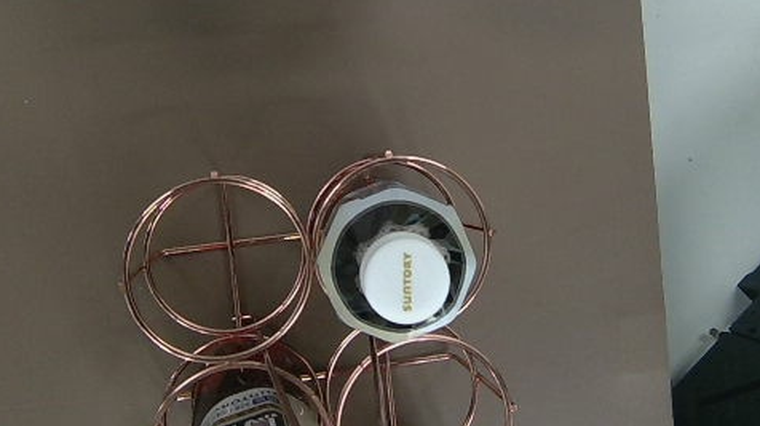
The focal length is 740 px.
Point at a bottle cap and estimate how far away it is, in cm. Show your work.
Pixel: (404, 270)
Edges: (404, 232), (404, 324)
Size in pixels = 324 − 232 = 92 px
Actual size ≈ 3.1 cm
Depth = focal length × actual size / size in pixels = 740 × 3.1 / 92 = 24.9 cm
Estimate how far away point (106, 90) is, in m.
0.449
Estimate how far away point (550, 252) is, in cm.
48.3
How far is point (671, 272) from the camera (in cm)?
59.8
